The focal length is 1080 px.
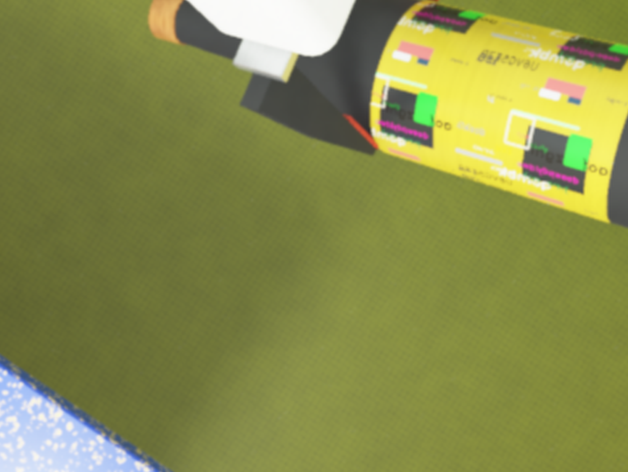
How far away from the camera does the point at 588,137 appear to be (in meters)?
0.46

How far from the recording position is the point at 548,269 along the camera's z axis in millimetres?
1551

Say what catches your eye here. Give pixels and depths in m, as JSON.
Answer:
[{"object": "bottle", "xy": [530, 108], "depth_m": 0.466}]

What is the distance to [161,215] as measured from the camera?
147.3cm

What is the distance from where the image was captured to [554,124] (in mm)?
462

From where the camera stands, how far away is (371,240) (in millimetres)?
1515

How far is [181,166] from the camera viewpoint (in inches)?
58.06

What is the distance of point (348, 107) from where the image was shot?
0.51 meters
